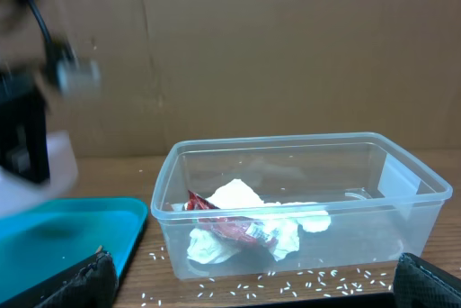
how far is the red wrapper away from the gripper tips
20.3 cm
